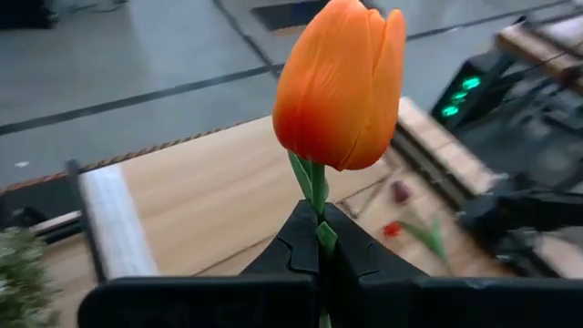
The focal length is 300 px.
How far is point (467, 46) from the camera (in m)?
3.019
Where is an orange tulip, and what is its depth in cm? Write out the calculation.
Pixel: (339, 87)
Edges: (282, 72), (399, 95)
Span in pixels = √((399 − 282)² + (95 − 72)²) = 119 px
True span ≈ 3.5 cm
Depth = focal length × true span / span in pixels = 300 × 3.5 / 119 = 8.8 cm
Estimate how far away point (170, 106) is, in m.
1.813
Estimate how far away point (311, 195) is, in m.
0.101
